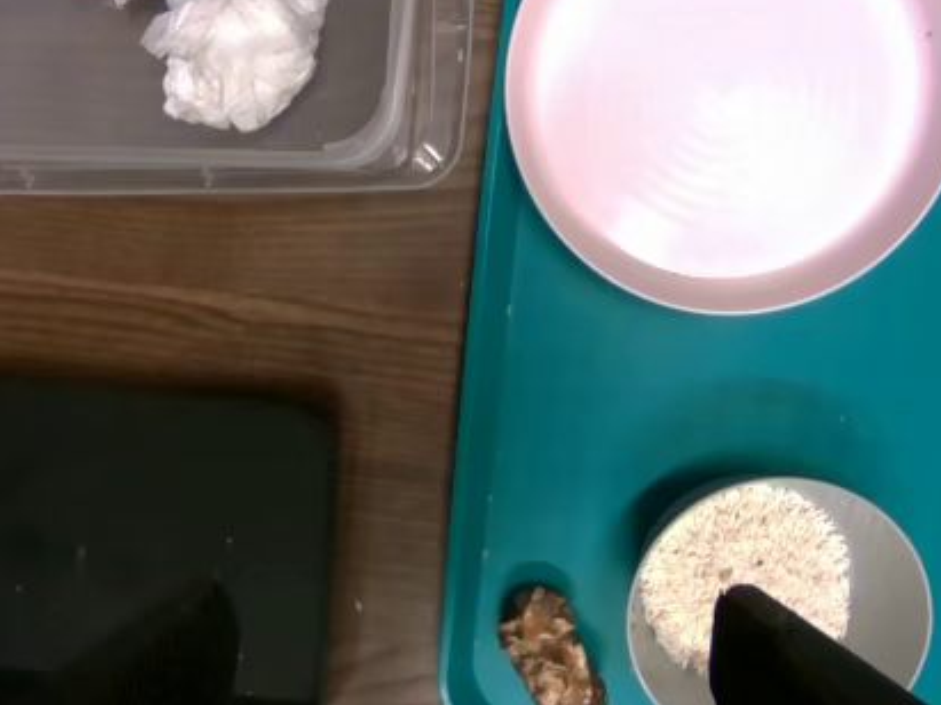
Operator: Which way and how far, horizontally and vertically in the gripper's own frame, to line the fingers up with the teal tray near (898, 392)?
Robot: 18.9 cm to the right, 8.9 cm down
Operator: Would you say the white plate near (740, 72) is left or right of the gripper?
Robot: right
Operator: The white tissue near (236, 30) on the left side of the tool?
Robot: yes
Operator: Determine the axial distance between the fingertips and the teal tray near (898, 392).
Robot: 21.8 cm
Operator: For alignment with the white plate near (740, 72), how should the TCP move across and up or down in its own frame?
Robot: 11.4 cm to the right, 4.1 cm up
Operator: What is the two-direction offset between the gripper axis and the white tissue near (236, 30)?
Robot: 9.4 cm to the left, 5.8 cm up
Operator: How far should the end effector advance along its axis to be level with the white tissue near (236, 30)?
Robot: 24.8 cm
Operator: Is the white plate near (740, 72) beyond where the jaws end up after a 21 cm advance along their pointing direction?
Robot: yes
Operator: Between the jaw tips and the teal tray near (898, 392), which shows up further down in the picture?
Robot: the jaw tips
